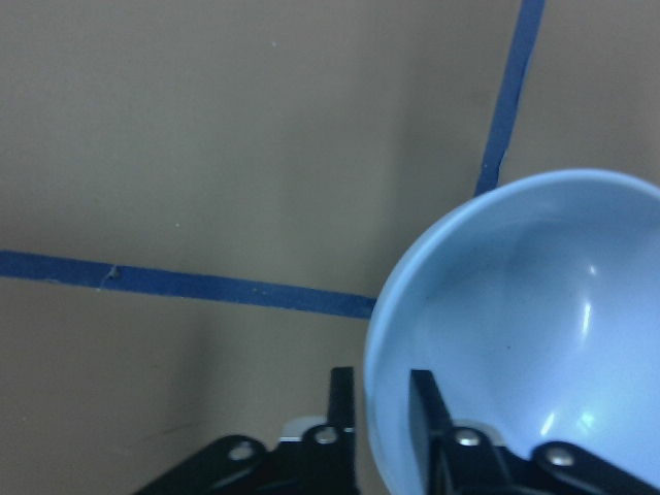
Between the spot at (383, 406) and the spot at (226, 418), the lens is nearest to the spot at (383, 406).
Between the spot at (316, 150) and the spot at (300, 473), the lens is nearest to the spot at (300, 473).
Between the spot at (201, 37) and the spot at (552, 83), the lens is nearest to the spot at (201, 37).
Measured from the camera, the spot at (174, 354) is 20.0 centimetres away.
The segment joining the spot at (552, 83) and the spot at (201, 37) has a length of 14.5 centimetres.
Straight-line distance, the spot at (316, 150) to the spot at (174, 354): 10.3 centimetres.
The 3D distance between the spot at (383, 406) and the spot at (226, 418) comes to 7.9 centimetres.
